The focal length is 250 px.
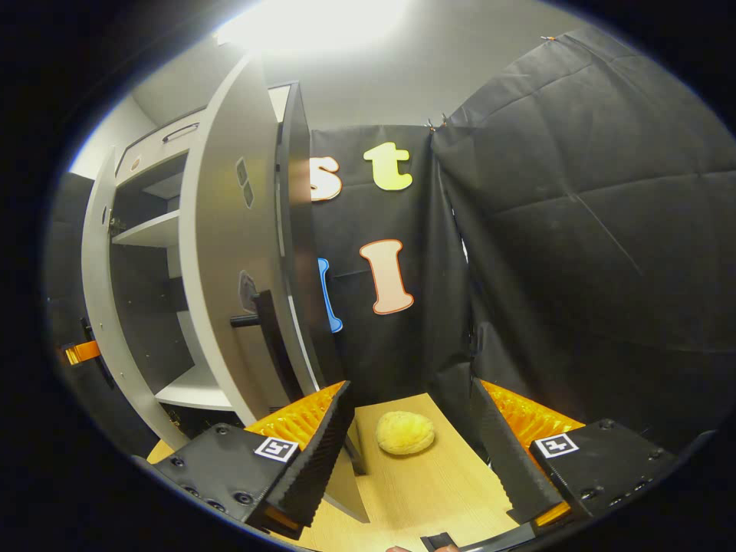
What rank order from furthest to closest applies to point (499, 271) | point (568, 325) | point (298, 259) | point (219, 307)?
point (499, 271)
point (568, 325)
point (298, 259)
point (219, 307)

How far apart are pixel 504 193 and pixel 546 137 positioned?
0.832 feet

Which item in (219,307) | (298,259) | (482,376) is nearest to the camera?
(219,307)

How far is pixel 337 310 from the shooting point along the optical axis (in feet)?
3.015

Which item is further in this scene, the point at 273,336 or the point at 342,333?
the point at 342,333

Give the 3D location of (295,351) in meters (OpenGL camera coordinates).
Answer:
(-0.115, -0.129, -0.351)

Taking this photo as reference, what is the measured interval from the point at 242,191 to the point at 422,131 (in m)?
1.173

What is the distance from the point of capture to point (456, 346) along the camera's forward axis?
3.143 feet

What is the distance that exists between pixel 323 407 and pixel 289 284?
0.288 m

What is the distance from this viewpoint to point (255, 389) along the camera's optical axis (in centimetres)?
16.9

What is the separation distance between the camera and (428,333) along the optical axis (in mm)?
1003

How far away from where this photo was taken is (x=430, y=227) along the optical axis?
1.025 meters

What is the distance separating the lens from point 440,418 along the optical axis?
2.177ft

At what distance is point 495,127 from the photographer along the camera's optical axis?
0.592m

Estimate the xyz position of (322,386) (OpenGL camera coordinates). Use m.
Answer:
(-0.086, -0.213, -0.383)

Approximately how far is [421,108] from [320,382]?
147.3 cm

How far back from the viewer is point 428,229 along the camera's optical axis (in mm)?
1026

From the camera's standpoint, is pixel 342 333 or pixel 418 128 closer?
pixel 342 333

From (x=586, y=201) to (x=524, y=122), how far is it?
34.1 cm

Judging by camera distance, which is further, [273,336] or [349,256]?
[349,256]

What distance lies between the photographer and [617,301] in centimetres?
32.1

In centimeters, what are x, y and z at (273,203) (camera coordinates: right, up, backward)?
(-15.4, 12.9, -35.7)

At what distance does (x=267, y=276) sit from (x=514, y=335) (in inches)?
32.74
